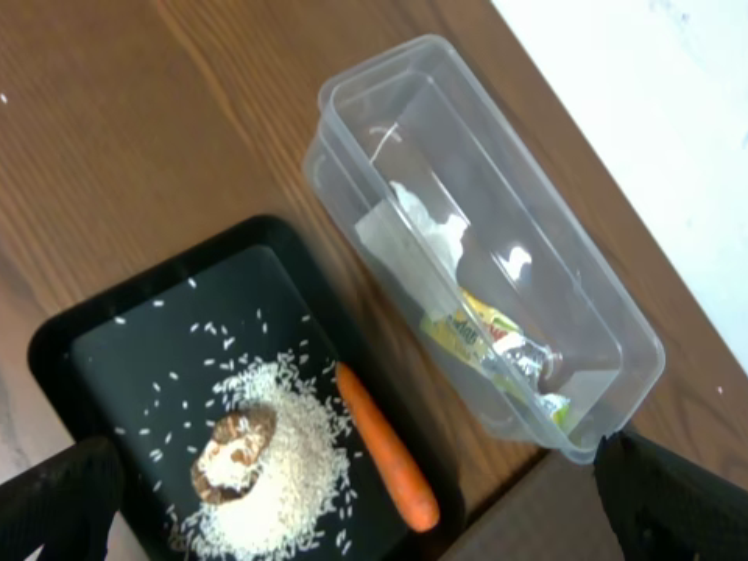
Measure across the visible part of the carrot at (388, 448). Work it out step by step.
True span ≈ 13.1 cm
Edges: (346, 366), (429, 529)
Span in pixels = √((429 - 346)² + (529 - 366)²) = 183 px
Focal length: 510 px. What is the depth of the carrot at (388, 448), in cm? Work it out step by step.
Distance = focal length · true span / span in pixels = 510 · 13.1 / 183 = 36.5 cm
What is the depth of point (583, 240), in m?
0.400
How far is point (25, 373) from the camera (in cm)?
32.1
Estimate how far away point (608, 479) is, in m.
0.093
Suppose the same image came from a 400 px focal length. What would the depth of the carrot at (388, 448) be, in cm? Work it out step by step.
Distance = focal length · true span / span in pixels = 400 · 13.1 / 183 = 28.6 cm
